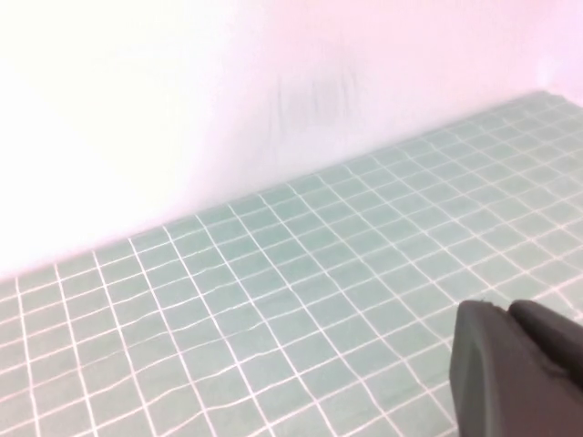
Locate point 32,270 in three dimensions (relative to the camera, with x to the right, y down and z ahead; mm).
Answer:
(-317, 56, 689)

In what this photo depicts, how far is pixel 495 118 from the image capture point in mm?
859

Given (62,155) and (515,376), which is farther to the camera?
(62,155)

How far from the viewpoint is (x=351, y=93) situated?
0.771 m

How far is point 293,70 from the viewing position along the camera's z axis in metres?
0.708

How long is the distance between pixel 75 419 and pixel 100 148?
0.992ft

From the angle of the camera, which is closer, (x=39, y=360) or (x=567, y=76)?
(x=39, y=360)

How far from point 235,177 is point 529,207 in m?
0.378

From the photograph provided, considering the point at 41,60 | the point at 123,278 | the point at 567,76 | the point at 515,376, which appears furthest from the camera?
the point at 567,76

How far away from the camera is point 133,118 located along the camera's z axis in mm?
645

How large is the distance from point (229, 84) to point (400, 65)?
26.1 centimetres

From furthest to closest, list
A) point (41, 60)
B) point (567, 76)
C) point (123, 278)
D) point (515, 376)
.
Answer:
point (567, 76)
point (123, 278)
point (41, 60)
point (515, 376)

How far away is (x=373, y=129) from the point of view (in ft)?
2.697

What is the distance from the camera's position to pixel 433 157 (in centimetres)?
79.3

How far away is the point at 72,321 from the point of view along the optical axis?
24.01 inches

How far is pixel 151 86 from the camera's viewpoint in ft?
2.078

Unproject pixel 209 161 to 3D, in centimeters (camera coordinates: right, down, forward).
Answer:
(-10.2, -8.5, 72.2)

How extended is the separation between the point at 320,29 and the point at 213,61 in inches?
5.70

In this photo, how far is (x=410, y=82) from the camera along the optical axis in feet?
2.649

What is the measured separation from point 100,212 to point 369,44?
0.414 m

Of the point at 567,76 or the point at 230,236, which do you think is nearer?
the point at 230,236

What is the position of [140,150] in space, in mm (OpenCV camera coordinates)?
(-179, -92, 670)

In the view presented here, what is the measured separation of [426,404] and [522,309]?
407 millimetres
